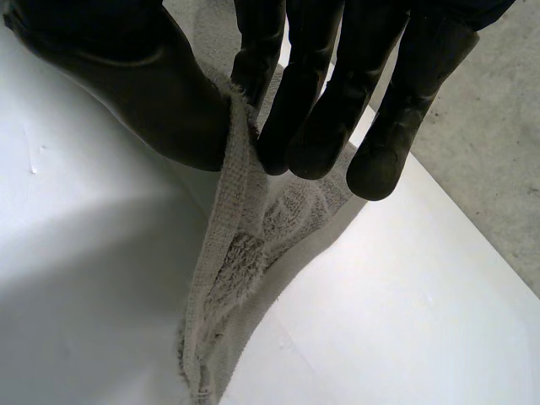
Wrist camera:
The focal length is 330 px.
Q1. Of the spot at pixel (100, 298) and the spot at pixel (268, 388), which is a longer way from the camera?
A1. spot at pixel (268, 388)

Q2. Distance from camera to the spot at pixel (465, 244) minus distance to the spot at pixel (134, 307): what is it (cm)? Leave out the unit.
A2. 36.7

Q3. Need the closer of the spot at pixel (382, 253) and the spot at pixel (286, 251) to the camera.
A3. spot at pixel (286, 251)

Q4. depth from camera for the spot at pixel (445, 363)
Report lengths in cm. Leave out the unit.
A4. 28.5

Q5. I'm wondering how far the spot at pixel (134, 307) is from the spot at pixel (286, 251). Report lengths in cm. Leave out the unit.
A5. 12.1

